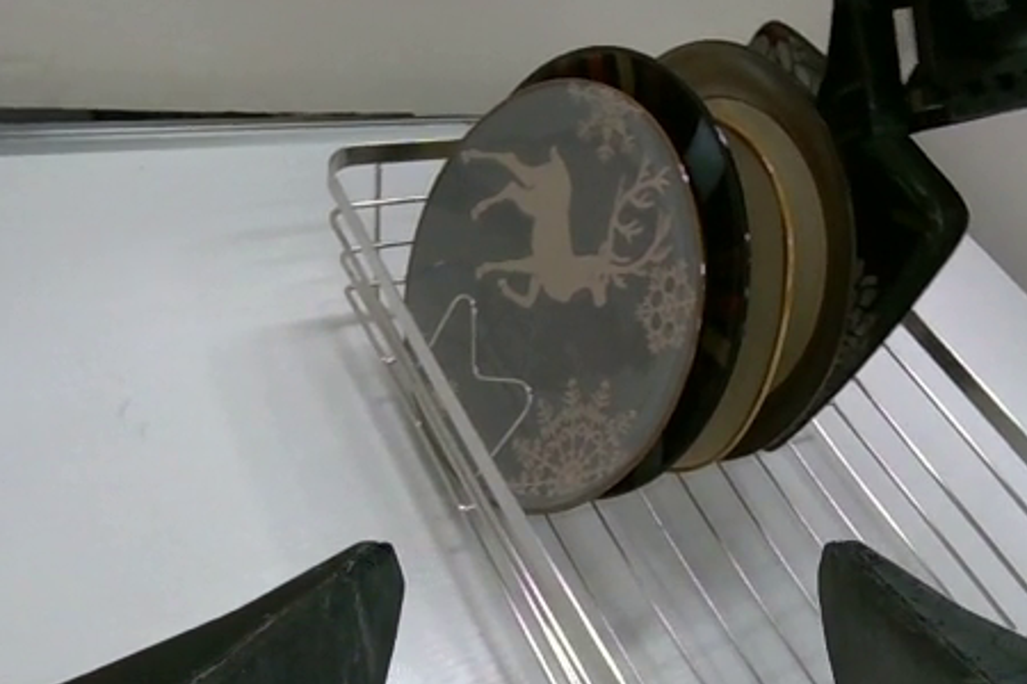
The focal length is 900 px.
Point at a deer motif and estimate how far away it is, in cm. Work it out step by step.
Pixel: (539, 190)
Opposite edges: (563, 155), (570, 296)
Span in the image = √((570 - 563)² + (296 - 155)²) = 141 px
Actual span ≈ 6.8 cm
Depth = focal length · actual span / span in the image = 900 · 6.8 / 141 = 43.4 cm
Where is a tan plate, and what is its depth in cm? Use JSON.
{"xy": [722, 71], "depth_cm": 42.5}
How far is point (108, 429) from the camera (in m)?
0.448
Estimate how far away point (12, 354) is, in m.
0.459
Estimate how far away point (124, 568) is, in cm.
40.5
